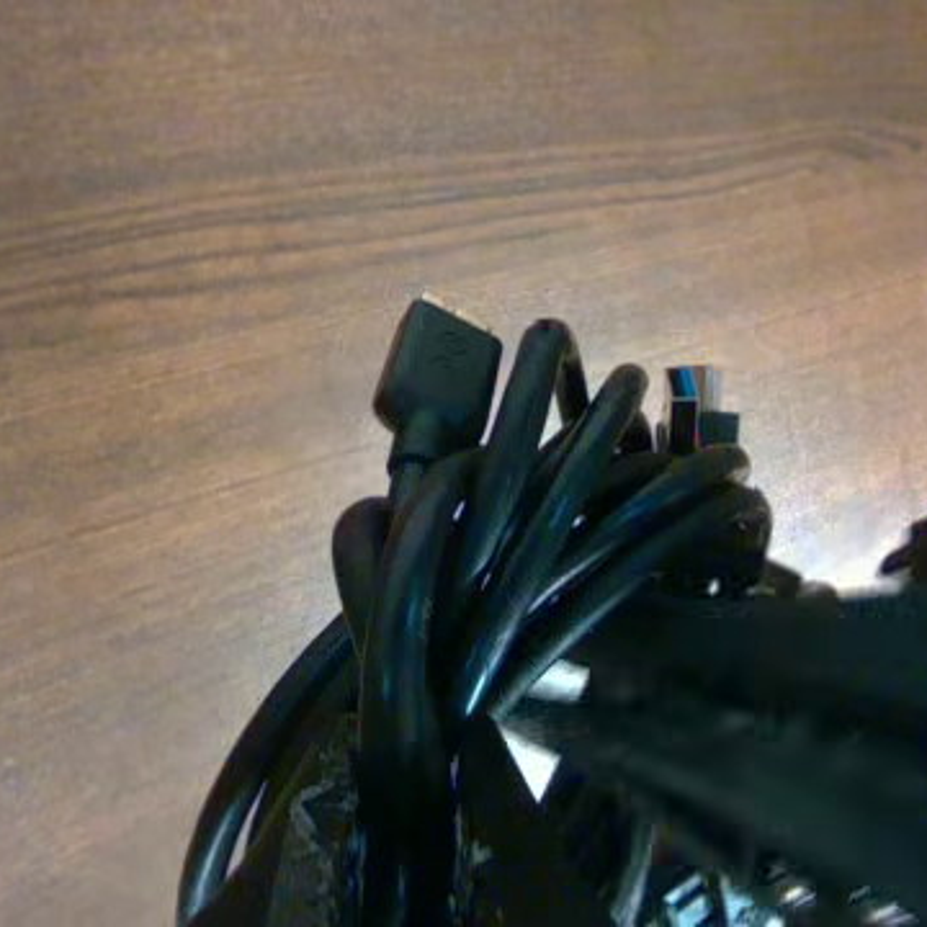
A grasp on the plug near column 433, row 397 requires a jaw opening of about 1.5 cm.
